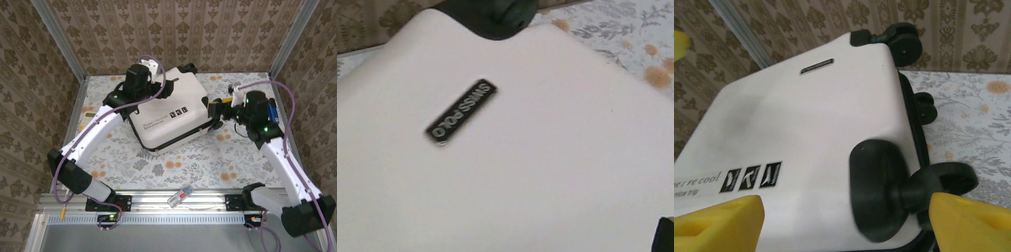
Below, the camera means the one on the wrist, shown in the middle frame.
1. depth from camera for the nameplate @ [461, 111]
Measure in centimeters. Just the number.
24.1
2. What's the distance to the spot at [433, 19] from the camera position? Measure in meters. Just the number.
0.277
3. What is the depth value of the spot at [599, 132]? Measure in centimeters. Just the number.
25.0
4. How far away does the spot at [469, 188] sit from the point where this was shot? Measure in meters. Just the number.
0.218
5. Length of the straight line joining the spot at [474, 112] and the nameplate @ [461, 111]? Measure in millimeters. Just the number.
8
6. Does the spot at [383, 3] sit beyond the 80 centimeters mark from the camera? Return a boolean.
false
